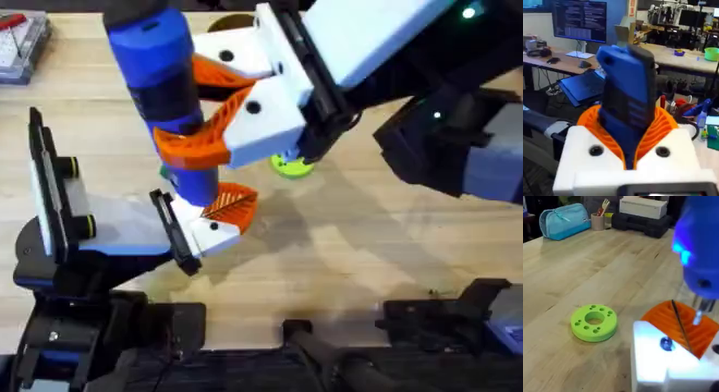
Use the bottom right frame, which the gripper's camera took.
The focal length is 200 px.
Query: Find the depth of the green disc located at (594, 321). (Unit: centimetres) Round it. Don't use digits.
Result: Thirty-nine centimetres.
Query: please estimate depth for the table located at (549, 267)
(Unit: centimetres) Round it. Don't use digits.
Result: Fifty-seven centimetres.
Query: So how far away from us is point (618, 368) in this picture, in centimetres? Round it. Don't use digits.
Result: Thirty-two centimetres.
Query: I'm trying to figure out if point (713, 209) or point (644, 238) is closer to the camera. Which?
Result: Point (713, 209).
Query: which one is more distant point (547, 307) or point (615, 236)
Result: Point (615, 236).
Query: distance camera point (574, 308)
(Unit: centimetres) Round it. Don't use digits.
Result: Forty-three centimetres.
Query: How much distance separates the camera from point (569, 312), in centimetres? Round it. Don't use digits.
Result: Forty-two centimetres.
